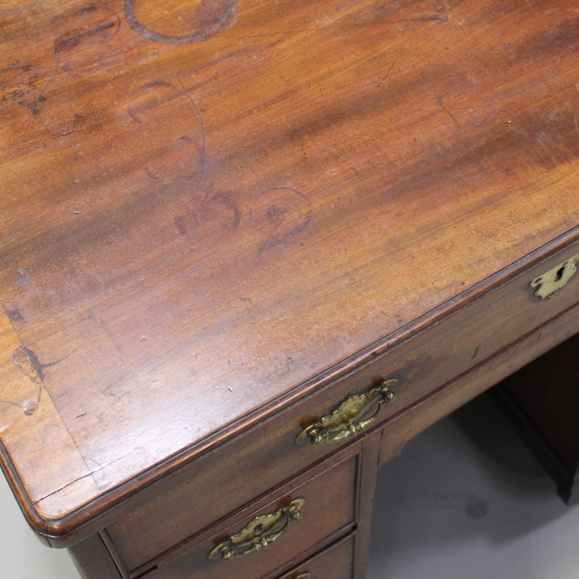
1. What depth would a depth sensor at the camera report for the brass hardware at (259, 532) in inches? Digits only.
41.6
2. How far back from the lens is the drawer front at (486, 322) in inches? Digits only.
41.0
